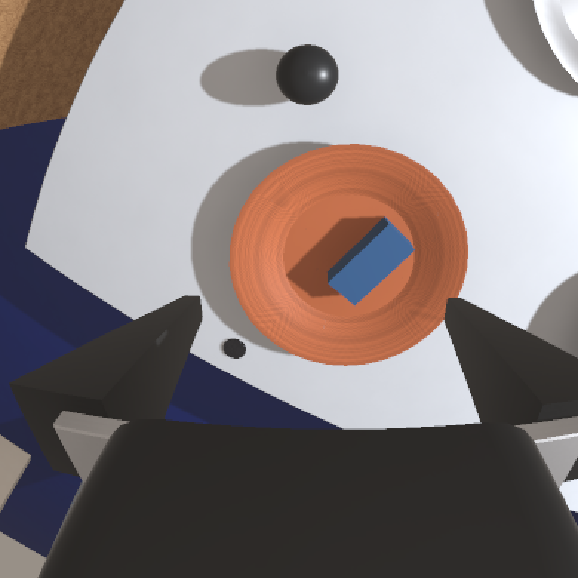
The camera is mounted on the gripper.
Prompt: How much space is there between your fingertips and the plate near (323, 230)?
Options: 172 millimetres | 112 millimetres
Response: 172 millimetres

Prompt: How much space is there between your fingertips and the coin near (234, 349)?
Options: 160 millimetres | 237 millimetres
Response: 237 millimetres

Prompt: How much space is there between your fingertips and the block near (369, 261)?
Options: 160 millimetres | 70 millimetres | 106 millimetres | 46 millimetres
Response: 160 millimetres

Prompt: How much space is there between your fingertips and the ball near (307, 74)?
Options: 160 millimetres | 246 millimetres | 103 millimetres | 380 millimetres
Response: 160 millimetres

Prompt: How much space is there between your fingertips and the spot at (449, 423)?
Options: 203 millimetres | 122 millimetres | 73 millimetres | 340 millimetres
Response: 340 millimetres

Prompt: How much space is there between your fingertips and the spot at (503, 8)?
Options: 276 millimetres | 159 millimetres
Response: 276 millimetres

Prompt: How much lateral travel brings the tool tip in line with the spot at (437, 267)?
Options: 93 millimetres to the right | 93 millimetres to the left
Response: 93 millimetres to the right

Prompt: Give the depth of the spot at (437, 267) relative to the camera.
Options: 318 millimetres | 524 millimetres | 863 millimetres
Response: 318 millimetres

